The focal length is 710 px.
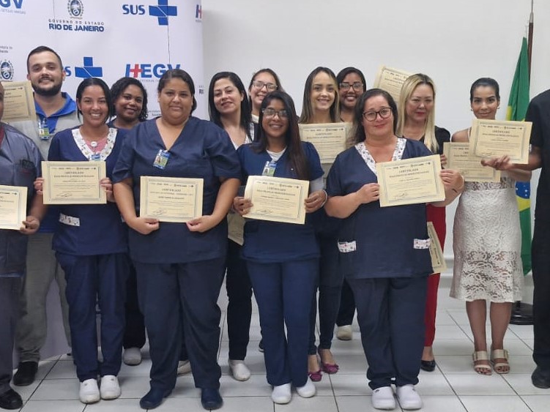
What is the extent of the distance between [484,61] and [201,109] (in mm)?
2100

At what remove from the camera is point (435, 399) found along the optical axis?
3.55 metres

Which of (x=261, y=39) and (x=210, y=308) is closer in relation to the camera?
(x=210, y=308)

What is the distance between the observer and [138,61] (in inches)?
179

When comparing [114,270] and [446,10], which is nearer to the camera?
[114,270]

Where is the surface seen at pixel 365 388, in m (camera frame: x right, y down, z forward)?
(0.48, 0.96, 3.72)

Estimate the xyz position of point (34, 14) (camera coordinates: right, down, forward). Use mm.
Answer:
(-1402, -1120, 4154)

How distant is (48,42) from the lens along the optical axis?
13.9 feet

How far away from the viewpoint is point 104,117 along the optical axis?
3584 millimetres

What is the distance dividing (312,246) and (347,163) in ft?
1.42

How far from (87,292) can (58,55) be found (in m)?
1.47

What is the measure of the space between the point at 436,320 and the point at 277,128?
2.29 m

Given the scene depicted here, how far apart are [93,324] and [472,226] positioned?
80.6 inches

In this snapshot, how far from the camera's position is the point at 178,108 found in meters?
3.28

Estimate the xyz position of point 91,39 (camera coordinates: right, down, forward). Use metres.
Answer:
(-1.14, -1.03, 4.40)

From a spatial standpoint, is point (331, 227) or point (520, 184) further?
point (520, 184)

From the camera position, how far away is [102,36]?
175 inches

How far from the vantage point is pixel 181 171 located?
330cm

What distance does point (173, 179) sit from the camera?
3239 mm

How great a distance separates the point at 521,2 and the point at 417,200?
8.88 feet

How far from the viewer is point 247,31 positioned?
5.19 m
